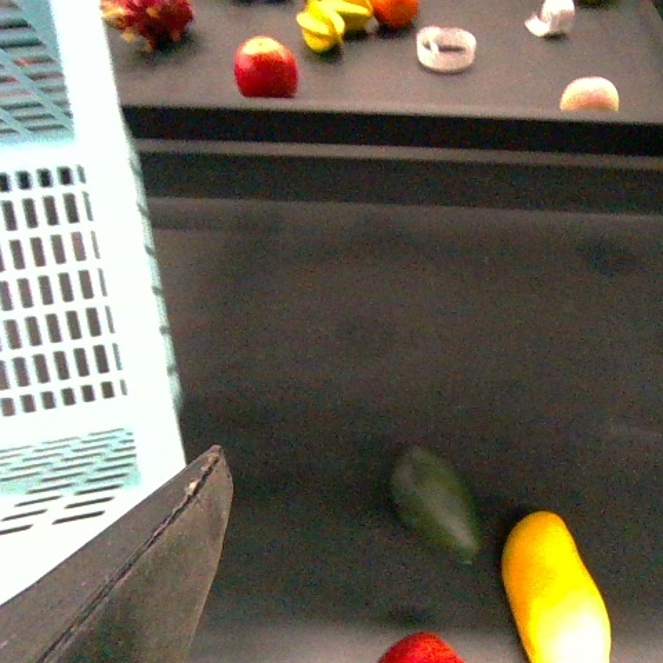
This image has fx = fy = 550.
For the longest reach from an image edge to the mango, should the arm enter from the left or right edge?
left
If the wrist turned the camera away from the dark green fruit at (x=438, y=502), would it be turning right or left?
left
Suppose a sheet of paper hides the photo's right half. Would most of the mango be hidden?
yes
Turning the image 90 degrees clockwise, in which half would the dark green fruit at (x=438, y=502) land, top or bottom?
bottom
